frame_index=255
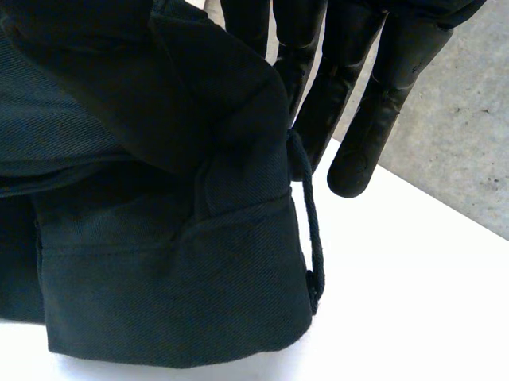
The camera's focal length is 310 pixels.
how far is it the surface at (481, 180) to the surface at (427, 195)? Between the surface at (481, 180) and the surface at (427, 195), the distance is 3.4 inches.
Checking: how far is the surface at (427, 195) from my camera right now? In camera coordinates, the surface at (427, 195) has a depth of 22.8 inches.
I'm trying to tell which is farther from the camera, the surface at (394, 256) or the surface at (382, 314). Of the surface at (394, 256) and the surface at (382, 314), the one sitting further away is the surface at (394, 256).
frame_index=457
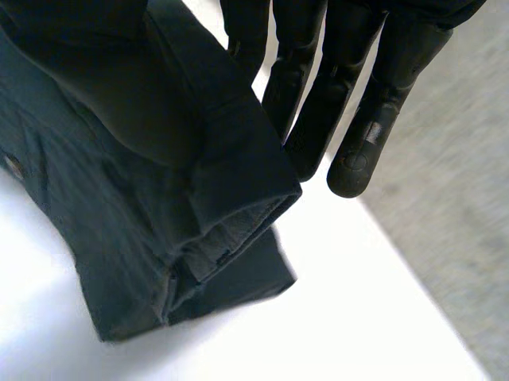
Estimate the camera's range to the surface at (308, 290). From where the picture was taken, the surface at (308, 290) is about 18.7 inches away.
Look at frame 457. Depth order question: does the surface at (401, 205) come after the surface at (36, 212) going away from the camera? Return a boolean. True
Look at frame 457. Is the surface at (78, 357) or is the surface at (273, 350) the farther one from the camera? Ranking the surface at (78, 357) and the surface at (273, 350) by depth, the farther comes out as the surface at (273, 350).
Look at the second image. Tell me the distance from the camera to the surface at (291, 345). The camera sees the surface at (291, 345) at a depth of 16.4 inches.
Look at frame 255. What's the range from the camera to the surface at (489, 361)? The surface at (489, 361) is at a depth of 13.2 inches.
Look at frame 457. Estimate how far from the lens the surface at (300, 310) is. The surface at (300, 310) appears at a camera distance of 17.7 inches.
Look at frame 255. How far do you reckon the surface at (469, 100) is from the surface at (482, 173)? Between the surface at (469, 100) and the surface at (482, 173), the distance is 5.0 inches.
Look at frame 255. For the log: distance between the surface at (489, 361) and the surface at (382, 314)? A straight line from the surface at (489, 361) to the surface at (382, 314) would be 4.7 inches long.
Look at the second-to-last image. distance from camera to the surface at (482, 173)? Seen from the camera, the surface at (482, 173) lies at a depth of 20.9 inches.
